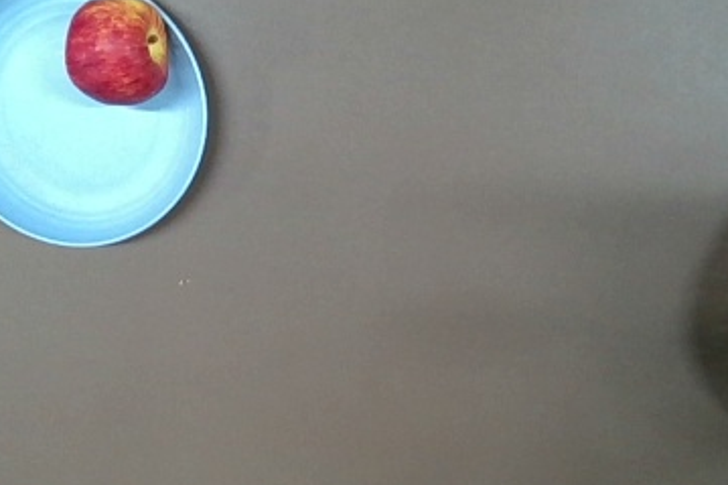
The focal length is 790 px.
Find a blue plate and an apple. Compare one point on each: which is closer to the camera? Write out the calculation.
Blue plate: pixel (78, 171), depth ≈ 60.3 cm
Apple: pixel (114, 53), depth ≈ 51.3 cm
Compare the depths: 51.3 < 60.3
Closer: apple
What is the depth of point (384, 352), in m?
0.63
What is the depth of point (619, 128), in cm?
58.7
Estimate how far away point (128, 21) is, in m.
0.52
